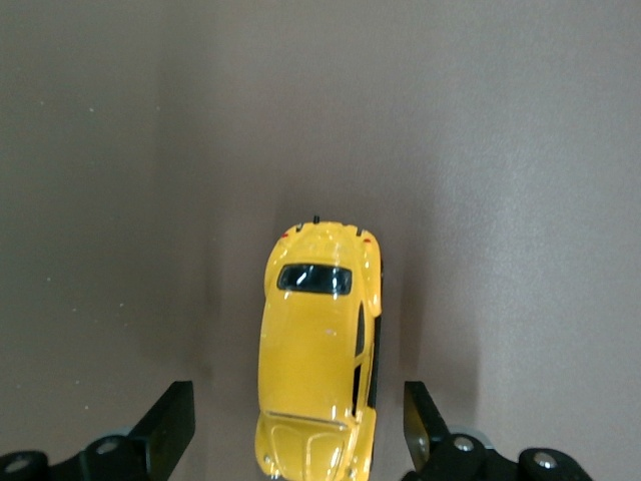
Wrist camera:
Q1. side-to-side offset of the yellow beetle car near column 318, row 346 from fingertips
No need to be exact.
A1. right: 9 mm

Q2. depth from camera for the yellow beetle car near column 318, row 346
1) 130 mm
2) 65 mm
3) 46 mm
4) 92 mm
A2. 1)

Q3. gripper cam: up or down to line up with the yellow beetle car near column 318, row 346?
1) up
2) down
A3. 1)

